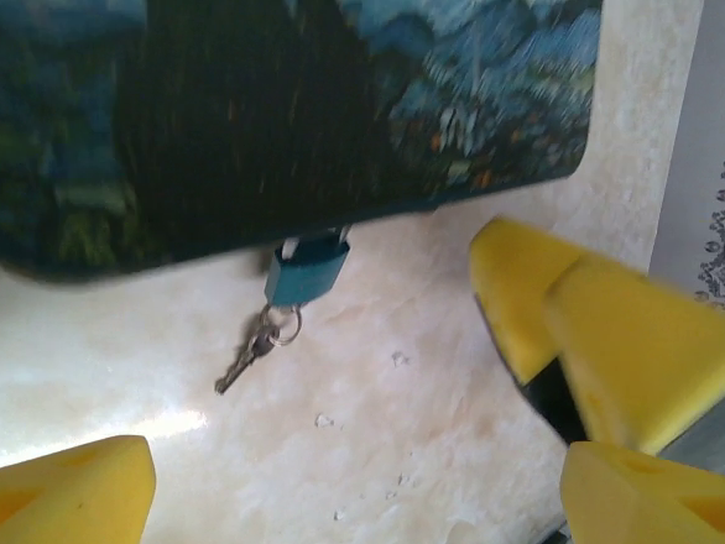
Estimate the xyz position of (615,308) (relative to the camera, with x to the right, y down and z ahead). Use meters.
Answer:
(0.054, 0.008, 0.104)

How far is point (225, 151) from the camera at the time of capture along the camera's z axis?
71mm

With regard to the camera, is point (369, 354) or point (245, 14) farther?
point (369, 354)

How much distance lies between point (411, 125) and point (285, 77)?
32 mm

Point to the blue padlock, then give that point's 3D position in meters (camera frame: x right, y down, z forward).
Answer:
[307,271], at (-0.017, 0.000, 0.150)

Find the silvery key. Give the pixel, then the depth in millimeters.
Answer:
(246, 356), 170 millimeters

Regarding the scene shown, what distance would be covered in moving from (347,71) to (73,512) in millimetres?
81

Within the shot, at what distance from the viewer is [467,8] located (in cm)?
10.4

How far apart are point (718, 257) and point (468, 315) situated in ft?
1.500

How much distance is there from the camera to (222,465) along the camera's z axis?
171mm

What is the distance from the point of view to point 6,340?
0.386ft

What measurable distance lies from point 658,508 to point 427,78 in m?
0.084

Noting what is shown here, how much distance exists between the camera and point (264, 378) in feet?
0.587

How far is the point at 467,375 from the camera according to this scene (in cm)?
28.7

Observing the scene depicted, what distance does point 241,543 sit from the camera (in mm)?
183

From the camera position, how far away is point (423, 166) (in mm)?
104

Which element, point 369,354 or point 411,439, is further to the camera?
point 411,439

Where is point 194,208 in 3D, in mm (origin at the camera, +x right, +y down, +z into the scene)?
(-24, -9, 69)

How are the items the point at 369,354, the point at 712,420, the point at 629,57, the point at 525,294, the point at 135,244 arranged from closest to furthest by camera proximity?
1. the point at 135,244
2. the point at 712,420
3. the point at 525,294
4. the point at 369,354
5. the point at 629,57
